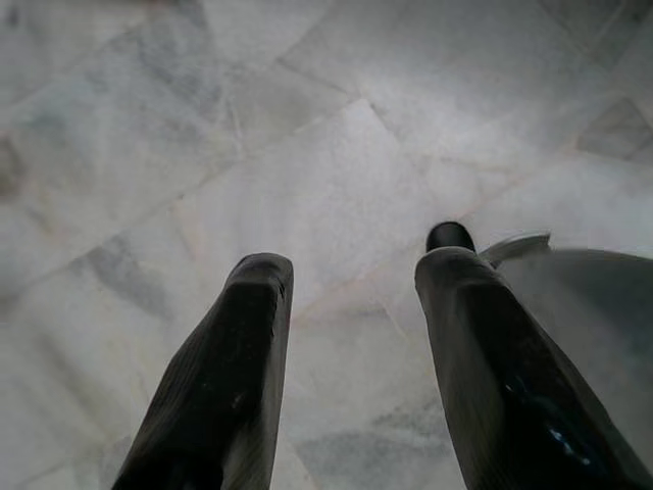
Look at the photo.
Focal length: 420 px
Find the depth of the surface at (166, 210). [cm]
It's 71cm away.

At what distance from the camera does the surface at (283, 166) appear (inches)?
It's about 26in away.

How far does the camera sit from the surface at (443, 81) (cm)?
Approximately 62cm.

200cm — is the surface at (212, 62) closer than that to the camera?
Yes.

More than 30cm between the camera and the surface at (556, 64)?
Yes.

